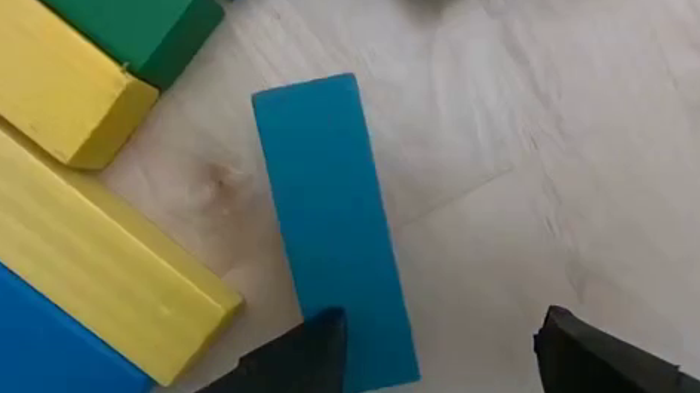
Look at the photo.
Suppose a grasp at the current spot misses the blue block at (x=8, y=347). Seen from the camera, which side of the empty grasp is the blue block at (x=8, y=347) on, right or left? Answer in JSON.
=> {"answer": "left"}
Want the long yellow block at (x=34, y=209) closer to the image centre? Push it from which side, left or right? Answer in JSON.
=> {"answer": "left"}
